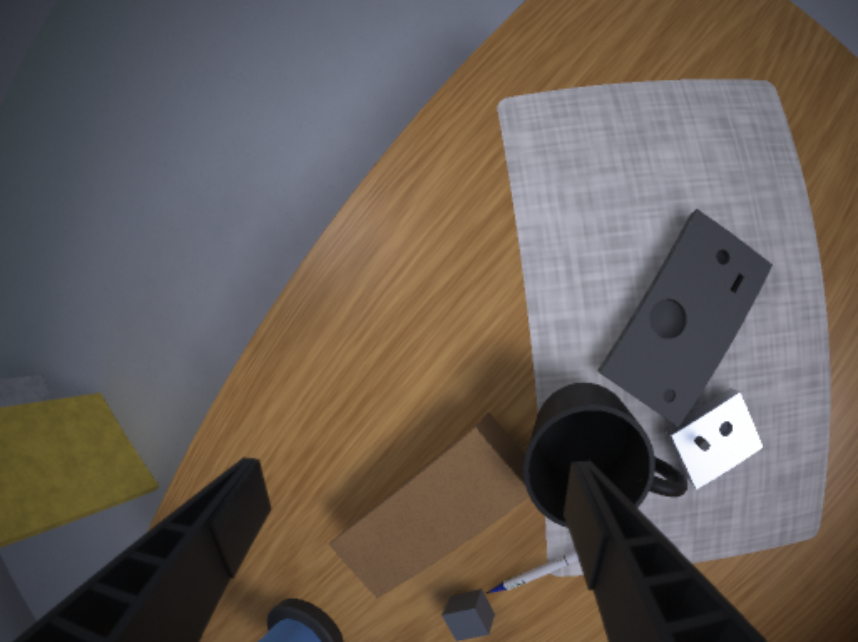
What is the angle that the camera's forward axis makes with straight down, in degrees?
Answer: 17 deg
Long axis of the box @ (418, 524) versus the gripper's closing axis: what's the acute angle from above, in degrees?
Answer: 42 deg
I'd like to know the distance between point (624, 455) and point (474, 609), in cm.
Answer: 18cm
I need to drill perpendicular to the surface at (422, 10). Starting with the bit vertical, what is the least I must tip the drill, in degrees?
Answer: 0 deg
